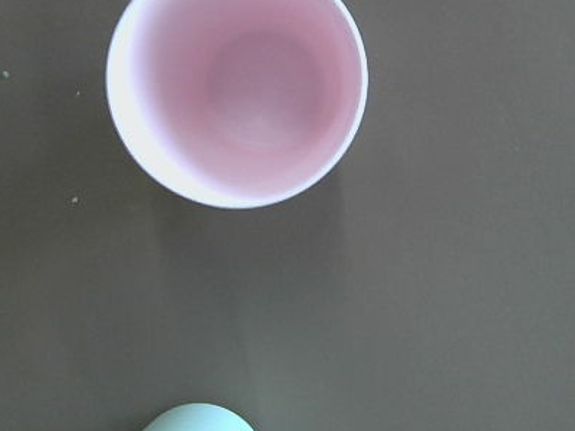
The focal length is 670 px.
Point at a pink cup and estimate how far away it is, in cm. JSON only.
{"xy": [236, 69], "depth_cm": 27.7}
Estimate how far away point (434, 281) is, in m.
0.278
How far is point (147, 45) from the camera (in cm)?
22.5
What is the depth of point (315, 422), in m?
0.284
